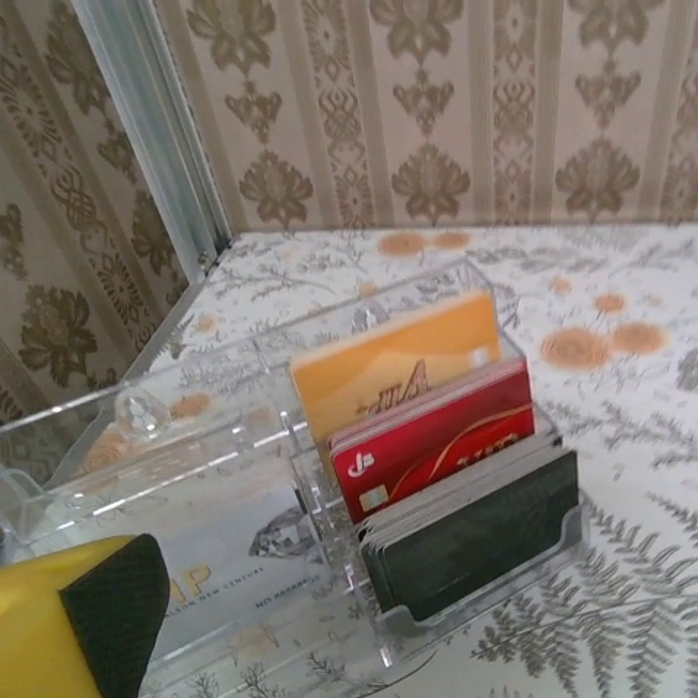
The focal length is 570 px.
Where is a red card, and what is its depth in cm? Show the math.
Position in the image: (460, 427)
Opposite edges: (339, 483), (529, 386)
Size in the image = √((529 − 339)² + (483 − 386)²) = 213 px
Real size ≈ 8.6 cm
Distance = focal length × real size ÷ size in the image = 570 × 8.6 ÷ 213 = 23.0 cm
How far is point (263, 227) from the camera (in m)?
0.540
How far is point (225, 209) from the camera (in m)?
0.531
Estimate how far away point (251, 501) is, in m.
0.195
